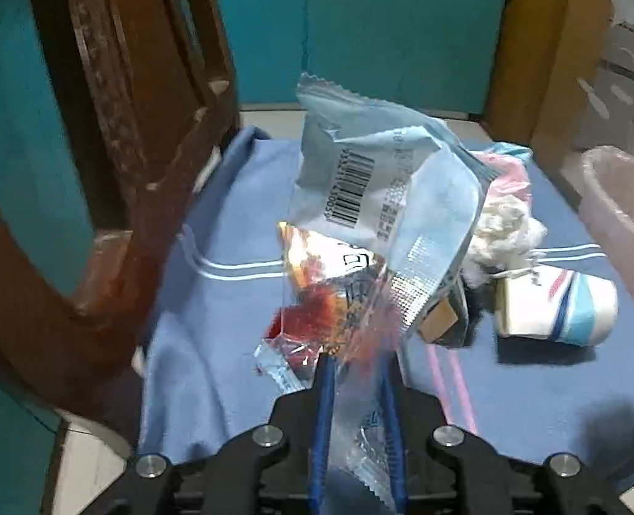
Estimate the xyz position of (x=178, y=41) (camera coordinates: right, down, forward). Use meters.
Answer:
(-0.116, -0.176, 0.260)

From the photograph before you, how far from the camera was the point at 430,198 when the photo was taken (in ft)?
0.344

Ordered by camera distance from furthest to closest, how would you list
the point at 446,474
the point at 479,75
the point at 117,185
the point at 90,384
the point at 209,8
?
the point at 479,75, the point at 209,8, the point at 117,185, the point at 90,384, the point at 446,474

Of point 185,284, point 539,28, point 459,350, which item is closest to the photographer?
point 459,350

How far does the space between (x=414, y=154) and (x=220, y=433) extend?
0.547ft

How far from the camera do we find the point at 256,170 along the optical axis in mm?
416

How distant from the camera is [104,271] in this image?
0.168 metres

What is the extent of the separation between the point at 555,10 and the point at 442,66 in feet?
1.958

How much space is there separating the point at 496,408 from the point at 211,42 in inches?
16.86

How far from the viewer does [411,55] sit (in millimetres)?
1426

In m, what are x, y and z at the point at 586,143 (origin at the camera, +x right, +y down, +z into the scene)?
(0.798, -0.354, 0.893)

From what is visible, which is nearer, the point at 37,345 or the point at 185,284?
the point at 37,345

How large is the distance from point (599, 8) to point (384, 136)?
121.2cm

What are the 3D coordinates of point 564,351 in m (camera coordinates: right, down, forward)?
(0.179, 0.068, 0.228)

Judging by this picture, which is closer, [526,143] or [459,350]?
[459,350]

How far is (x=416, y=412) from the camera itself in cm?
8.2

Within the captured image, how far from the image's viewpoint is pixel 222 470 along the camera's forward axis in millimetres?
62

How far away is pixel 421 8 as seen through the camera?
50.17 inches

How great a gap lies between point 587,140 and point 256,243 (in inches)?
42.53

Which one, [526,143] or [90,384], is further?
[526,143]

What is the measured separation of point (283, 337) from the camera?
8.66 inches

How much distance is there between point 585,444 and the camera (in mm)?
174

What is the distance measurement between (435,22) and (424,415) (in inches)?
65.53
